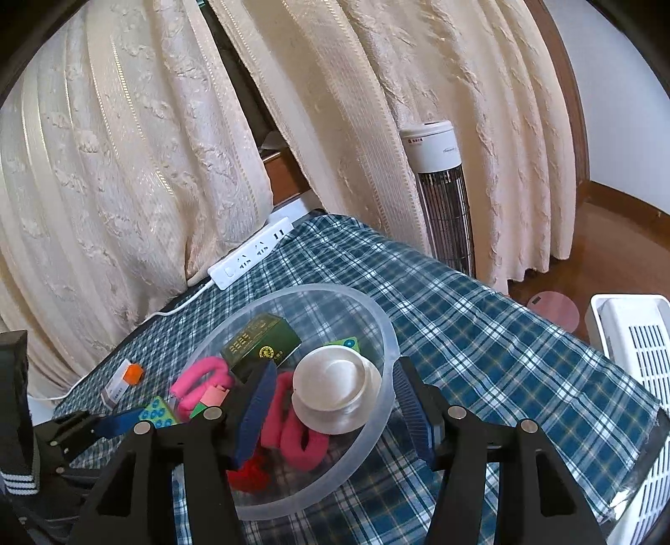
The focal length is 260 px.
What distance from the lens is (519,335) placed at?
15.6cm

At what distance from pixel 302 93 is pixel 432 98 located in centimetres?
38.4

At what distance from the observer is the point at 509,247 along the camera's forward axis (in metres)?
0.837

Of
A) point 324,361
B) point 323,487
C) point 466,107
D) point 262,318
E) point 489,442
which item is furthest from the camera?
point 466,107

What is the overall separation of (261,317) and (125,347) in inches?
19.93

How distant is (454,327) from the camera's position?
19.3cm

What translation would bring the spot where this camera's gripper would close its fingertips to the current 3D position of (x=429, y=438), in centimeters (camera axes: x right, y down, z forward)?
(2.8, 0.9, -6.1)

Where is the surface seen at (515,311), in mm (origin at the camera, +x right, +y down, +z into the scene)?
(145, 13, 173)

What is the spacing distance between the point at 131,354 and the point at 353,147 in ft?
2.107

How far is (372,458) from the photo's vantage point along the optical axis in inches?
5.54

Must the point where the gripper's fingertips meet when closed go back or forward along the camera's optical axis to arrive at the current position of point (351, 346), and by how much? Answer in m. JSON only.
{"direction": "forward", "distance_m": 0.076}

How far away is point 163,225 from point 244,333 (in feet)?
1.134

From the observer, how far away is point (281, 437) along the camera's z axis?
15.5 cm

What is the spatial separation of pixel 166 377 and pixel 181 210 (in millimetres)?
324

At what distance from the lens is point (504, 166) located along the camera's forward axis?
63.9 cm

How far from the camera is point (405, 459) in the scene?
5.20 inches

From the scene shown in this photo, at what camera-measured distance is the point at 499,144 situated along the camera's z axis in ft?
1.938

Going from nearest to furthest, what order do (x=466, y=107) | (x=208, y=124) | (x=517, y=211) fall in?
(x=208, y=124)
(x=466, y=107)
(x=517, y=211)

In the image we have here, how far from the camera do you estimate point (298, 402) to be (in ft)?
0.521

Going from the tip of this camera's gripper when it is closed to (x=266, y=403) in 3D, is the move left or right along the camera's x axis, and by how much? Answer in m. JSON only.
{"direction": "left", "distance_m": 0.031}

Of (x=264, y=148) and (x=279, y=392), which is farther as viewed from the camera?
(x=264, y=148)

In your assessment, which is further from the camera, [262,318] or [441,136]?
[441,136]

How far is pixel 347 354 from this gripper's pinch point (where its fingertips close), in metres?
0.039

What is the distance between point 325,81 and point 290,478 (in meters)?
0.565

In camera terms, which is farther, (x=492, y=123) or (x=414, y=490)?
(x=492, y=123)

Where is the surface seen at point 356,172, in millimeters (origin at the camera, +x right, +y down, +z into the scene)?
(40, -254, 496)

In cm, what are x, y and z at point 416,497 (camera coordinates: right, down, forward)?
(4.6, 11.7, 11.0)
